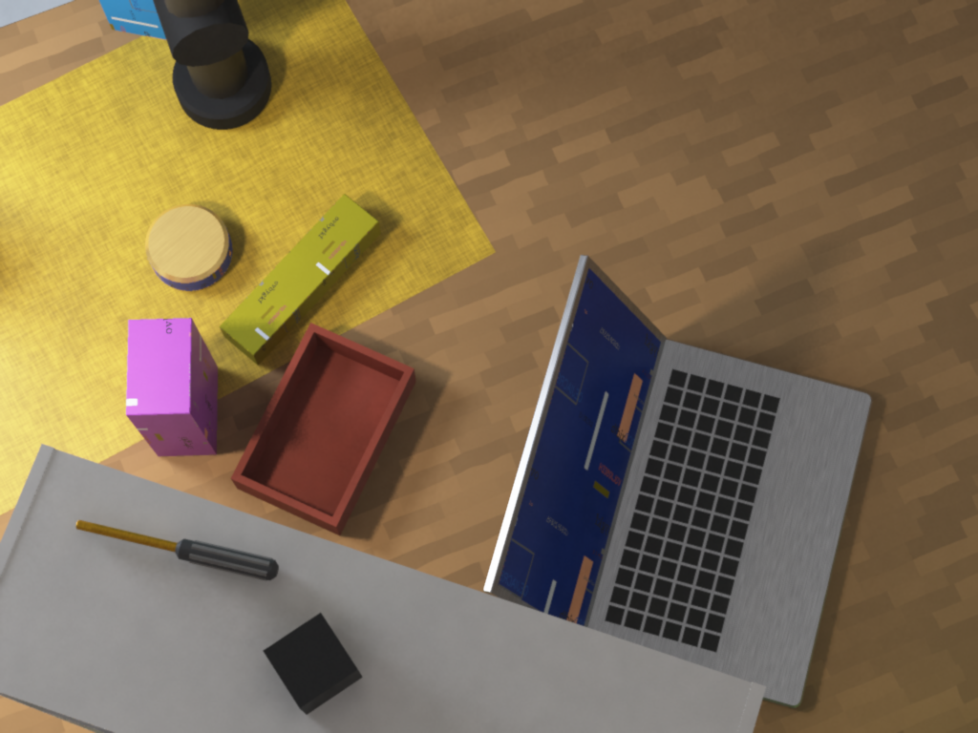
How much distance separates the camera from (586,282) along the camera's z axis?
1.662 metres

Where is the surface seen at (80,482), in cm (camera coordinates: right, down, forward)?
(-25.6, 7.3, 113.1)

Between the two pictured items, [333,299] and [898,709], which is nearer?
[898,709]

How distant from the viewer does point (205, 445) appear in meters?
1.760

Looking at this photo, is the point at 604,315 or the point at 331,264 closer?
the point at 604,315

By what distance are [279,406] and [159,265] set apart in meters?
0.193

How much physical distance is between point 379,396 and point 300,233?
19.6cm

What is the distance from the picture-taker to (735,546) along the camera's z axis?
69.27 inches

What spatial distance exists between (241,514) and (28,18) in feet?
3.263

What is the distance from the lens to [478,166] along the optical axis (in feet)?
6.186

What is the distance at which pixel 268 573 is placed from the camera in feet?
3.614

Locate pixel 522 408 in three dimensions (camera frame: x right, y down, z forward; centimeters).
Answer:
(3.4, 4.3, 181.2)

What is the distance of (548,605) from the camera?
166.5 cm

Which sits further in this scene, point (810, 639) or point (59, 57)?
point (59, 57)

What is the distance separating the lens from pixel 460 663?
1099mm

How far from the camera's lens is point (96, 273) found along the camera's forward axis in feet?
6.081

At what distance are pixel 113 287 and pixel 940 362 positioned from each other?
846 millimetres
